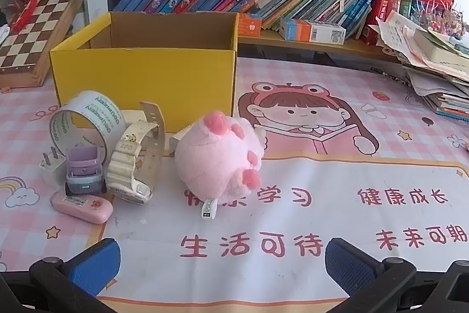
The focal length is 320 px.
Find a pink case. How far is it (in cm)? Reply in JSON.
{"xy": [83, 207], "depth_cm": 28.9}
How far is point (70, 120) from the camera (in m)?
0.36
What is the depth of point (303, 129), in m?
0.45
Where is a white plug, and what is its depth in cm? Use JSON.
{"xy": [53, 162], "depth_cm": 32.2}
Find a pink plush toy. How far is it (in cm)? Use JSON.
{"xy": [221, 154], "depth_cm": 28.7}
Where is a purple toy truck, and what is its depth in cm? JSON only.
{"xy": [85, 171], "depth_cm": 29.3}
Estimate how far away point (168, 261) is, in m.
0.27
